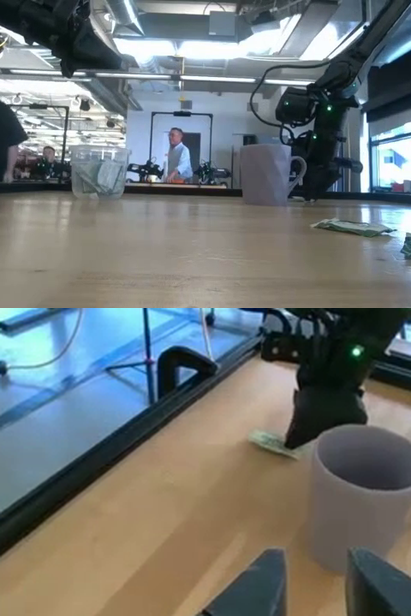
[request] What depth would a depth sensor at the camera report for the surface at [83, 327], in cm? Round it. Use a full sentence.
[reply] The camera sees the surface at [83, 327] at a depth of 297 cm.
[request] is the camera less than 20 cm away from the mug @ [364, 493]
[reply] no
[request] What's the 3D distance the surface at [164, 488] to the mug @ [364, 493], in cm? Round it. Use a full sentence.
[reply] A string stretched from the surface at [164, 488] to the mug @ [364, 493] would measure 21 cm.
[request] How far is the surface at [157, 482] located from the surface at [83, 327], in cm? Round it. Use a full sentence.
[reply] The distance from the surface at [157, 482] to the surface at [83, 327] is 266 cm.
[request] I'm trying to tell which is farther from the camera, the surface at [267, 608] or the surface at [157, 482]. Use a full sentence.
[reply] For the surface at [267, 608] versus the surface at [157, 482], the deeper object is the surface at [157, 482].
